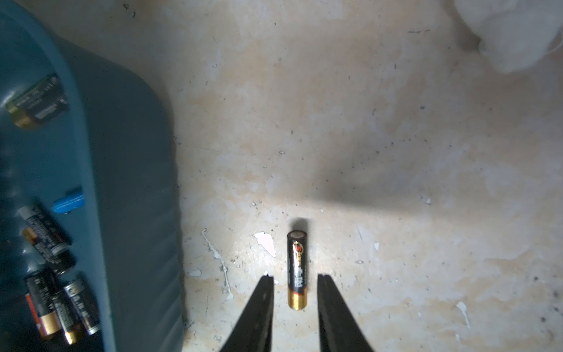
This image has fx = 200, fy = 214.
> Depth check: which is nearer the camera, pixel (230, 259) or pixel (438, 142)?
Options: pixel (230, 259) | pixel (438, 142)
pixel (438, 142)
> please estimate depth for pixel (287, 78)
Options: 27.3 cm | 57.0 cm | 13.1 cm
13.1 cm
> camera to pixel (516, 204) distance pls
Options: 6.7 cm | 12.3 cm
12.3 cm
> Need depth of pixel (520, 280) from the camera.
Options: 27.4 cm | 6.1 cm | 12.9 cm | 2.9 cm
12.9 cm
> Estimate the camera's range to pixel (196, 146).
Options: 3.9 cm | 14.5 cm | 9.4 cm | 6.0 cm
14.5 cm
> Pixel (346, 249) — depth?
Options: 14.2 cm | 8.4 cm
14.2 cm
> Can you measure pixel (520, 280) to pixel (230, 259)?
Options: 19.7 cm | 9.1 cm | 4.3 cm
19.7 cm
